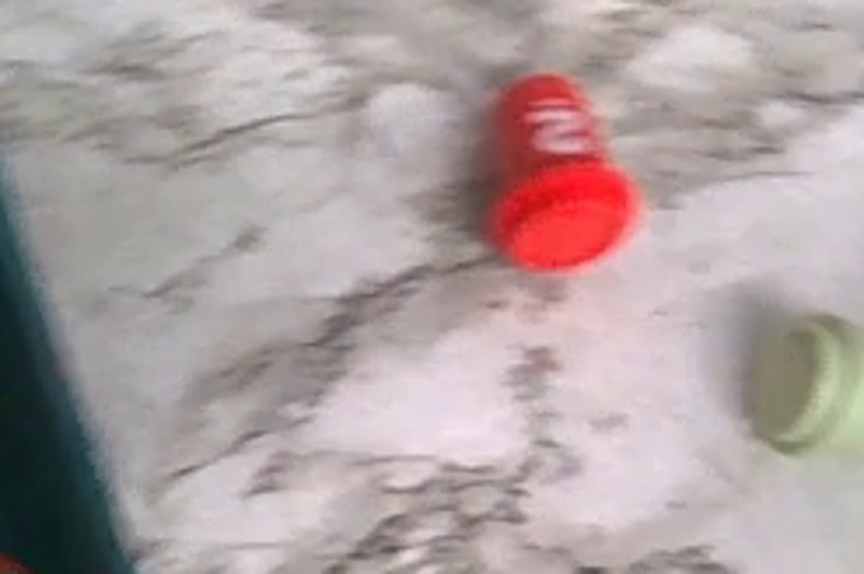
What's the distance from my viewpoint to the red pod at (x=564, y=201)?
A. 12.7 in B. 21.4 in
A
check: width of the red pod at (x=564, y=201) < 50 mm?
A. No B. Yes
B
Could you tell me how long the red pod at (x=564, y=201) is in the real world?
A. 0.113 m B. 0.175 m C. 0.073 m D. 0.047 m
D
